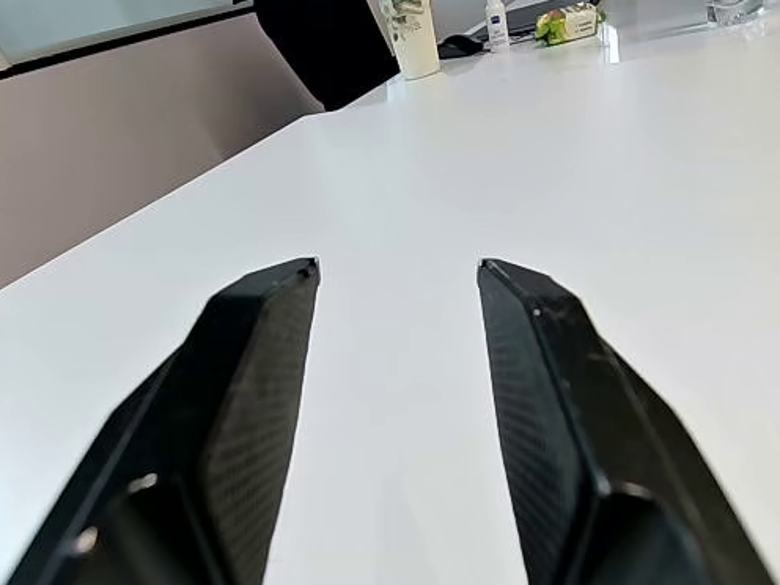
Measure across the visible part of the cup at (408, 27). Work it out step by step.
Physical span ≈ 7.8 cm
Edges: (388, 33), (432, 22)
Span in pixels = √((432 − 388)² + (33 − 22)²) = 45 px
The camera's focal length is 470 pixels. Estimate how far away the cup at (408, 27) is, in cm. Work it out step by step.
Distance from the camera = focal length × physical span / span in pixels = 470 × 7.8 / 45 = 81.5 cm
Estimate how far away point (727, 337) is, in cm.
18.9
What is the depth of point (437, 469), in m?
0.175
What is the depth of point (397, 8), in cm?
78.9
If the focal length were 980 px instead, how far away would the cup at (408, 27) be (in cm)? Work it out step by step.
Distance from the camera = focal length × physical span / span in pixels = 980 × 7.8 / 45 = 169.9 cm
